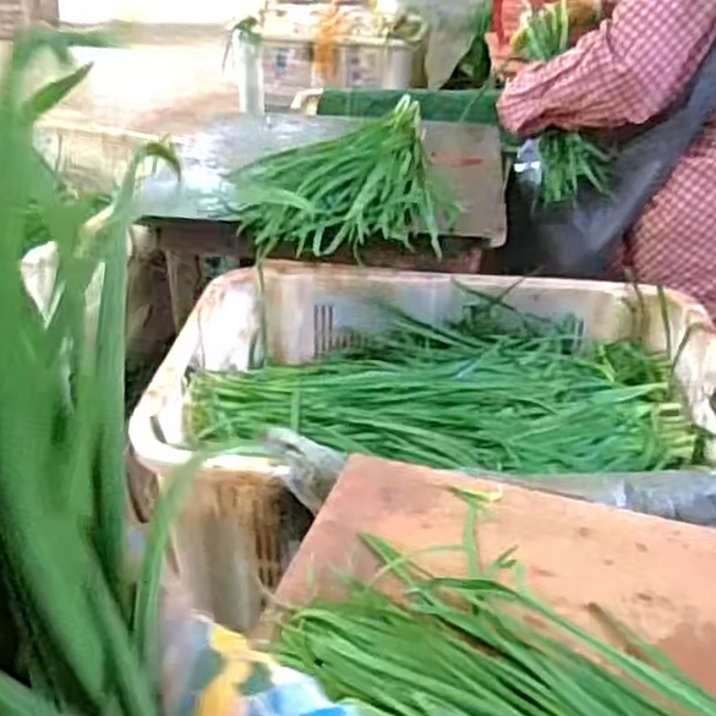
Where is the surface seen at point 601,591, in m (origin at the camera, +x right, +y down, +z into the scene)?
(0.183, 0.175, 0.641)

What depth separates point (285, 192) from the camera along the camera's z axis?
118.4cm

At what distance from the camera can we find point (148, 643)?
0.259m

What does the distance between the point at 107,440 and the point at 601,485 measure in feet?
2.012

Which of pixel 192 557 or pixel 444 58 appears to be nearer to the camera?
pixel 192 557

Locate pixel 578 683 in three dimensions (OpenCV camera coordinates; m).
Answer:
(0.138, 0.204, 0.537)

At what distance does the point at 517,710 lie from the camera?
519mm

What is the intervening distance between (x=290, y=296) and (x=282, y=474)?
41.6 cm

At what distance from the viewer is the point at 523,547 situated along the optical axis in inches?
26.46

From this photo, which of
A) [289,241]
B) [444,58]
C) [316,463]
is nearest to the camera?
[316,463]

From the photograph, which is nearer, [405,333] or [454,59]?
[405,333]

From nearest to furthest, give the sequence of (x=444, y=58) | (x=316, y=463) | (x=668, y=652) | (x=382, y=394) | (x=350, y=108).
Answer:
(x=668, y=652) < (x=316, y=463) < (x=382, y=394) < (x=350, y=108) < (x=444, y=58)

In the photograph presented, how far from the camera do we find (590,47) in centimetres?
111.7

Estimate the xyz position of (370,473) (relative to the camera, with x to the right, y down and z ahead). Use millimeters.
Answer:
(11, 103, 757)

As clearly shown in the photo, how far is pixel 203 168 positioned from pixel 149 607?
116.3 cm

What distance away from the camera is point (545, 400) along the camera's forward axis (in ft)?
3.202

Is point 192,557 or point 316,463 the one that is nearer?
point 316,463

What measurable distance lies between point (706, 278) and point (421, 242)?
408 millimetres

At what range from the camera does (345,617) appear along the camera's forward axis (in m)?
0.603

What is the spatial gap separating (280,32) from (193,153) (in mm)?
1182

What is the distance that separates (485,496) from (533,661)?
18.6 cm

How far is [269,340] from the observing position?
1219 mm

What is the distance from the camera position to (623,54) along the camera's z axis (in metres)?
1.086
